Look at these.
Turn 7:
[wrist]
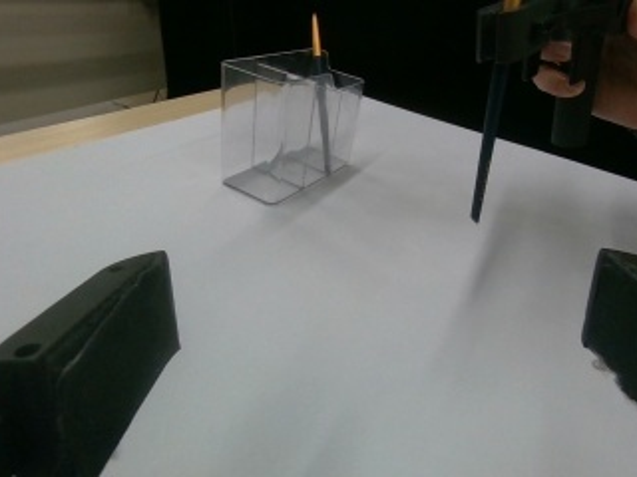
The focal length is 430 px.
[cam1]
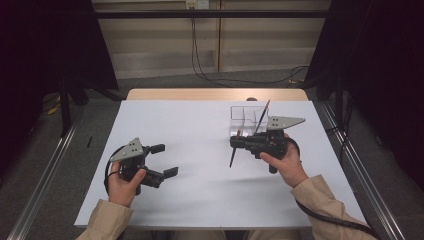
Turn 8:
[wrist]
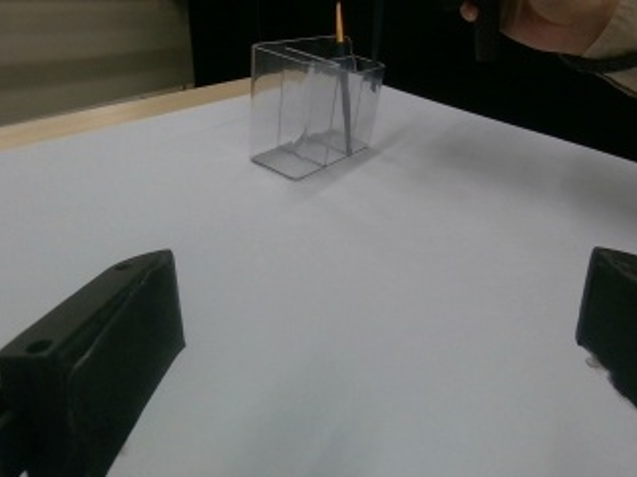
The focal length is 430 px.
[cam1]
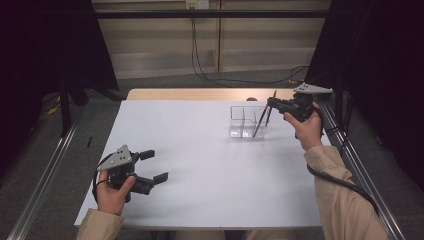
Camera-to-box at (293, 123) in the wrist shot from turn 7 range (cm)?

32.7 centimetres or so.

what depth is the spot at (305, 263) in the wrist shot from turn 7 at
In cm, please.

Approximately 29.8 centimetres.

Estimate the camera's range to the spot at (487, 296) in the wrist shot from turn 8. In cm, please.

It's 27.9 centimetres away.

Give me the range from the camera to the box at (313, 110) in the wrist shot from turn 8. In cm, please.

35.2 centimetres from the camera.

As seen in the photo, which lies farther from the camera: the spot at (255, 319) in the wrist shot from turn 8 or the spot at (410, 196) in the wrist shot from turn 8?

Farther: the spot at (410, 196) in the wrist shot from turn 8

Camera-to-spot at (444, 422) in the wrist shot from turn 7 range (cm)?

20.8 centimetres from the camera.

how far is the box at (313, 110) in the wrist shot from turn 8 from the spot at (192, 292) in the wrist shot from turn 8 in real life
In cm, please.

They're about 18.2 centimetres apart.

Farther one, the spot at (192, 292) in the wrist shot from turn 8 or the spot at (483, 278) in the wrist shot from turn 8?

The spot at (483, 278) in the wrist shot from turn 8 is farther.

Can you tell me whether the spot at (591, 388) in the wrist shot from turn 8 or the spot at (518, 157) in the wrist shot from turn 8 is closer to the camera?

The spot at (591, 388) in the wrist shot from turn 8 is in front.

